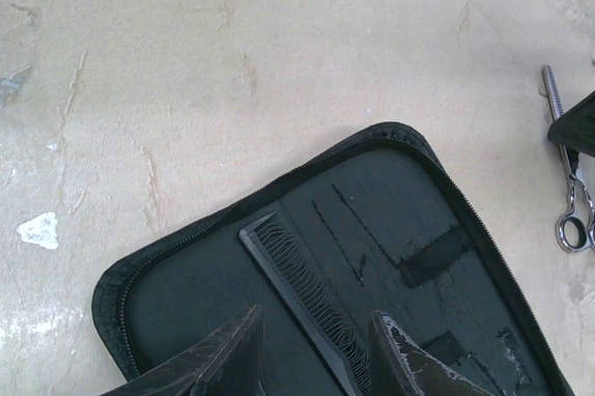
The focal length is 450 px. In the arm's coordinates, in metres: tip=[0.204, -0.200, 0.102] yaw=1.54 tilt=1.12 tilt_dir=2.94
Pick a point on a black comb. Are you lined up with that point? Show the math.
Black comb: pixel (278, 252)
Where the gripper would land if it went straight down: (261, 334)
Error right in the picture ≈ 0.005 m
Error up in the picture ≈ 0.041 m
Picture right, in the arm's axes = (cos(yaw), sin(yaw)) = (cos(1.54), sin(1.54)) = (0.031, 1.000)
Picture up, in the arm's axes = (-sin(yaw), cos(yaw)) = (-1.000, 0.031)
Move = error right · picture right + error up · picture up = 0.005 · (0.031, 1.000) + 0.041 · (-1.000, 0.031) = (-0.041, 0.006) m
New position = tip + move = (0.204, -0.200) + (-0.041, 0.006) = (0.163, -0.194) m
Distance to move = √((-0.041)² + 0.006²) = 0.041 m
Lined up (within 0.02 m)? 0.041 ≥ 0.02, so no
